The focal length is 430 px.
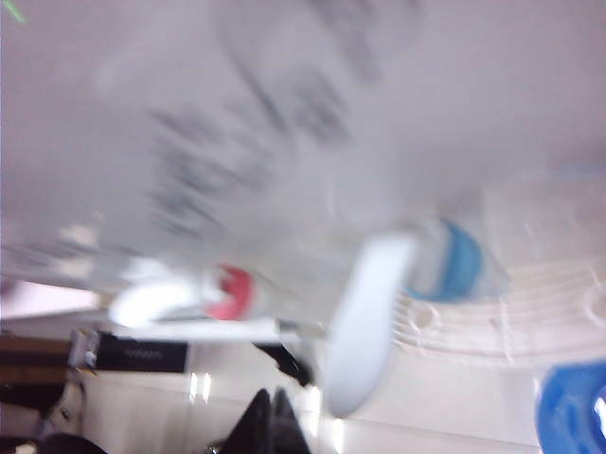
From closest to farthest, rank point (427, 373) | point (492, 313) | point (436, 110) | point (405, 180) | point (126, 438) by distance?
point (436, 110)
point (405, 180)
point (492, 313)
point (427, 373)
point (126, 438)

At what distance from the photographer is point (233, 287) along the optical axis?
7.41 inches

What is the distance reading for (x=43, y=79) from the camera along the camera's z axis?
5.7 centimetres

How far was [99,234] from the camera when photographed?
117mm

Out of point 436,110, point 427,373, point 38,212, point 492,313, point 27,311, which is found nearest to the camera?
point 436,110

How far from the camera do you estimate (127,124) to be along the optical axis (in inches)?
2.59

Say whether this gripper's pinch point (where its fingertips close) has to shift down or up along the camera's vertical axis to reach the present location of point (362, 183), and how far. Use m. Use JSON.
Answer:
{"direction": "up", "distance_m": 0.045}

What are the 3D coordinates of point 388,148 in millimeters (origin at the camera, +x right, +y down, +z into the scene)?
(13, -12, 69)

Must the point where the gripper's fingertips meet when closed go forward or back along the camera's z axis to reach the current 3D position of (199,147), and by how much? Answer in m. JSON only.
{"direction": "back", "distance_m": 0.025}

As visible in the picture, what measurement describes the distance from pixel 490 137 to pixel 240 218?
56 mm

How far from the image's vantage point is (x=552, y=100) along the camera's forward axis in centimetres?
5.7

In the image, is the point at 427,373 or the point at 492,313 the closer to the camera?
the point at 492,313

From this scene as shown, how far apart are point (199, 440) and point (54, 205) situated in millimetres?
1549

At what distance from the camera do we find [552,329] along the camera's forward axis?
27.1 cm

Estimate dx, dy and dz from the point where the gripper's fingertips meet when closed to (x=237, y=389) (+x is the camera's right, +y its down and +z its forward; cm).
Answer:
(-21.8, 48.4, 127.9)

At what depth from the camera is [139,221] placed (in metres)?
0.105

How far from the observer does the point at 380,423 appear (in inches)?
38.87

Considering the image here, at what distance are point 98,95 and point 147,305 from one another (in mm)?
147

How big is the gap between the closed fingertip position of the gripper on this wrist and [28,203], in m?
0.070

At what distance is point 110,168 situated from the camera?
0.261ft

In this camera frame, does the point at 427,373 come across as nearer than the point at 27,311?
No

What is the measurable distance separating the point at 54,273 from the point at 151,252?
70 mm

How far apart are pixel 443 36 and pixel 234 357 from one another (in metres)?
1.479

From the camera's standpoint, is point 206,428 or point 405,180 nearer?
point 405,180

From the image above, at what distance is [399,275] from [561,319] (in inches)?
8.49

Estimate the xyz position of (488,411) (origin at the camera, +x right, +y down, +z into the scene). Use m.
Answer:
(0.346, 0.359, 0.833)

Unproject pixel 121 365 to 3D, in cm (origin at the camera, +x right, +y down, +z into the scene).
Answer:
(-62.5, 46.9, 144.7)
